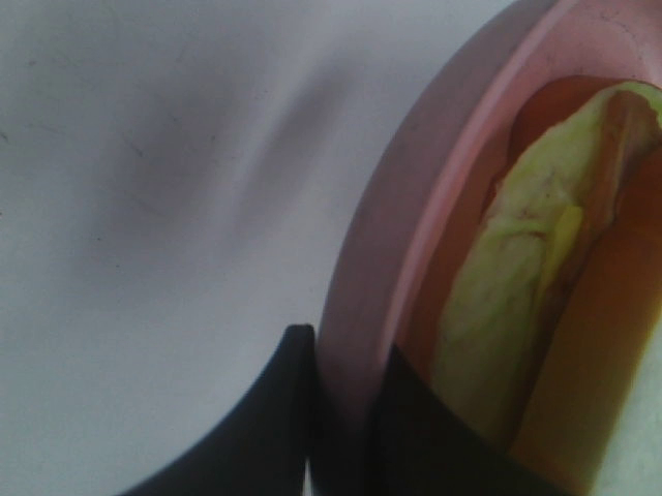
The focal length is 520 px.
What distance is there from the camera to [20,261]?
183 mm

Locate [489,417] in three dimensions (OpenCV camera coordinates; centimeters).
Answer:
(3.7, 4.5, 12.2)

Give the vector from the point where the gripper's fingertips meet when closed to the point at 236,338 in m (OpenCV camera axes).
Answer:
(-0.044, 0.020, 0.121)

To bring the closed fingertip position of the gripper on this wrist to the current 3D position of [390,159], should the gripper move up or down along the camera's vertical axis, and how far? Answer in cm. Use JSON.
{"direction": "up", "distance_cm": 4.4}

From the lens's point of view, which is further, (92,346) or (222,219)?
(222,219)

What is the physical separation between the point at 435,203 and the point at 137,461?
0.658 feet

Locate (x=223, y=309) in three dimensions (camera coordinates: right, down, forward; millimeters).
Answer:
(-49, 37, 235)

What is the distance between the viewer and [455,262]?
121mm

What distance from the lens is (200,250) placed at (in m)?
0.22

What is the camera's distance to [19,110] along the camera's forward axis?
0.573 ft

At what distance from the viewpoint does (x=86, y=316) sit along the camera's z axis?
0.20 m

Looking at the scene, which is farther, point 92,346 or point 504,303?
point 92,346

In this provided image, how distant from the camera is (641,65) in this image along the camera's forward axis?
15.0 cm

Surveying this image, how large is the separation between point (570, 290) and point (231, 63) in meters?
0.16

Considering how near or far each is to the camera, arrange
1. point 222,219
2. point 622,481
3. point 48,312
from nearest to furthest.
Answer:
point 622,481 < point 48,312 < point 222,219

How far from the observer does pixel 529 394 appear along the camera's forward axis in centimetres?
12.2

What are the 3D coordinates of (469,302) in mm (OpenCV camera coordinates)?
(32, 17, 121)

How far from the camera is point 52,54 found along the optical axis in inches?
6.99

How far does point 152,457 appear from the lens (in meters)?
0.23

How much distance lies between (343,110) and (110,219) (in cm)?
12.0

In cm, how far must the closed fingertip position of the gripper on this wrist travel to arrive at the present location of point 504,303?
4.3

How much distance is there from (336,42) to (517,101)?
0.14 m

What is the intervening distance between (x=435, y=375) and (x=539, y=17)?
0.08 metres

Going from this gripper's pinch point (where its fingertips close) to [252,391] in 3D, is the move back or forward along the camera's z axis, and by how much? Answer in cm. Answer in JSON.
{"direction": "back", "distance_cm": 3.4}

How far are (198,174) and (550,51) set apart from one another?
0.467 ft

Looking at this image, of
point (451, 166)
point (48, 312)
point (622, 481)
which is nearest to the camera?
point (451, 166)

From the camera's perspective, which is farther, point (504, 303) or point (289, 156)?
point (289, 156)
